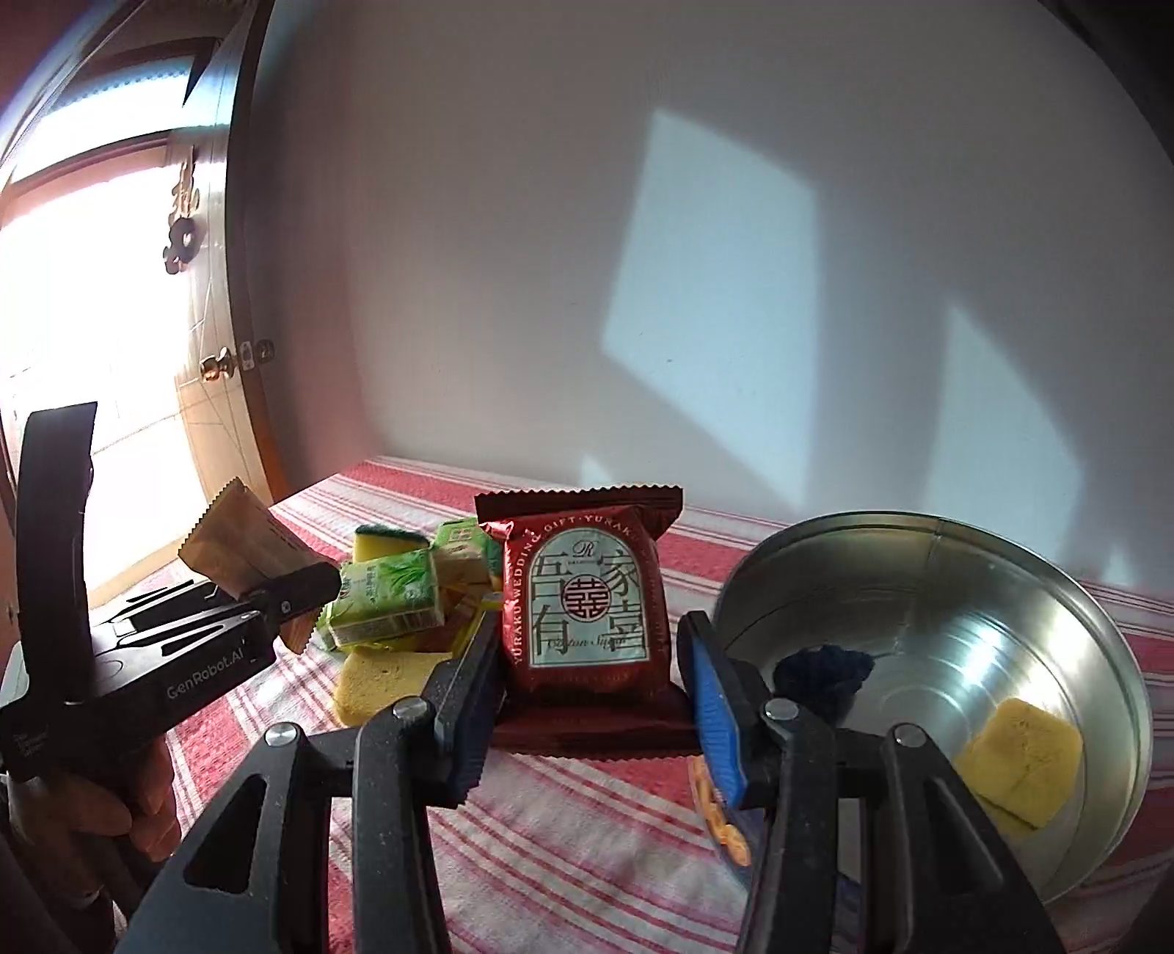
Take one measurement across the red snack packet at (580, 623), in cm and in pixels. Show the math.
Actual span ~ 4.0 cm
Endpoints: (501, 628), (667, 619)
Span in pixels = sqrt((667 - 501)**2 + (628 - 619)**2) = 166 px
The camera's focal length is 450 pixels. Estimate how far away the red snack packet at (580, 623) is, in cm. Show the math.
Distance from the camera = focal length * actual span / span in pixels = 450 * 4.0 / 166 = 10.8 cm
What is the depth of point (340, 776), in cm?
6.2
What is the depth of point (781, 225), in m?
0.296
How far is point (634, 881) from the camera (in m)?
0.136
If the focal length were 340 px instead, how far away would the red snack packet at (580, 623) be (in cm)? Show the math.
Distance from the camera = focal length * actual span / span in pixels = 340 * 4.0 / 166 = 8.2 cm
